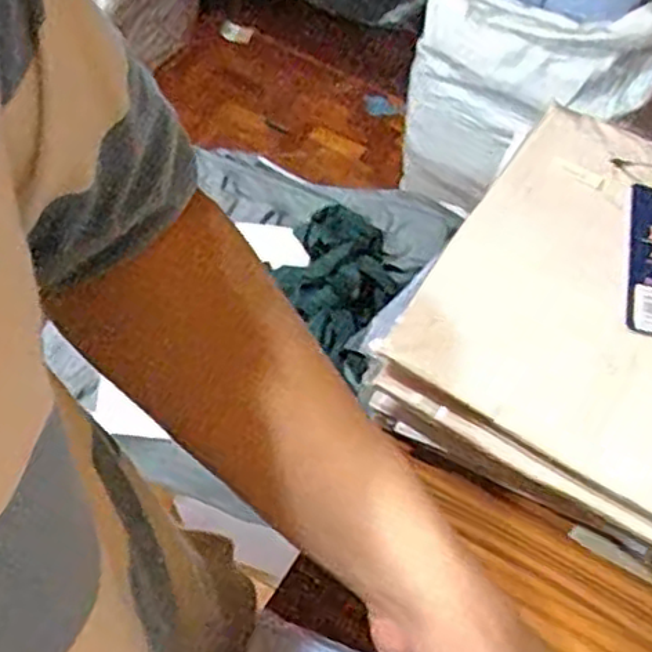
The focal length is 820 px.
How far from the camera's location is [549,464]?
17.59 inches

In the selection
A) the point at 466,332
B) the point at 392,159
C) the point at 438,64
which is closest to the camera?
the point at 466,332

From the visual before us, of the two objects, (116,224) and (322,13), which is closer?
(116,224)

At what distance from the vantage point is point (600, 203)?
0.506m

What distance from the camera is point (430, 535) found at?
344mm

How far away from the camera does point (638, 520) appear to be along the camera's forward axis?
0.435 meters

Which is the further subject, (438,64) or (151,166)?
(438,64)

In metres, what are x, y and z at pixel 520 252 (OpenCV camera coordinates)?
(0.115, -0.044, 0.483)

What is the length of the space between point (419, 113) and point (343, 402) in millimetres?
1176

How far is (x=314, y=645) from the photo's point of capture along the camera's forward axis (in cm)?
37.6

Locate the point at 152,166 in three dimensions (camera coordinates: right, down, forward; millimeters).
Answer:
(-73, -68, 350)

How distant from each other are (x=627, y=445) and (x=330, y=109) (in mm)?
1504

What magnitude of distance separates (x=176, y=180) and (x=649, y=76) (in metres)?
1.064

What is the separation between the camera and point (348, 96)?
72.10 inches

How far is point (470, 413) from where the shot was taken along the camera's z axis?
46.1 cm

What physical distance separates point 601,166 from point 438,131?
0.963 metres

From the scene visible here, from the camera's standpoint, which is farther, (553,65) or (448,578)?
(553,65)

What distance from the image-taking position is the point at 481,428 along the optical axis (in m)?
0.464

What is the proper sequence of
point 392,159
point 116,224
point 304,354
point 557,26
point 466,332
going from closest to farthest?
1. point 116,224
2. point 304,354
3. point 466,332
4. point 557,26
5. point 392,159

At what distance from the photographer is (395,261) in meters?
0.905

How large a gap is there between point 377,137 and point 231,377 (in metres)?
1.487

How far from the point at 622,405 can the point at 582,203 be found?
13.2 cm

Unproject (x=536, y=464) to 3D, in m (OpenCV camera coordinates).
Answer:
(0.118, 0.078, 0.455)
